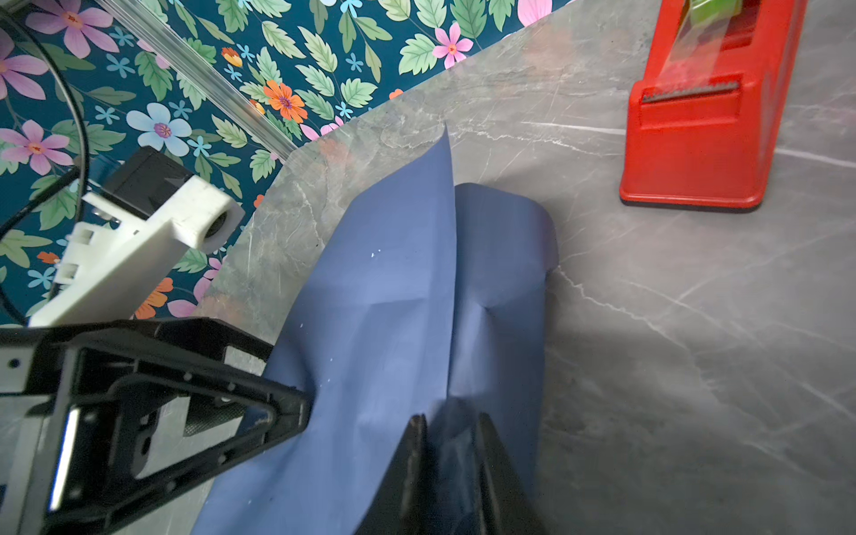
Alignment to the paper seen at (393, 302), two components please: lateral and vertical. Answer: The offset is 2.2 centimeters left and 1.2 centimeters up.
How much does the wrist need to advance for the fingertips to be even with the paper seen at (393, 302)? Answer: The paper seen at (393, 302) is 4.8 centimeters ahead.
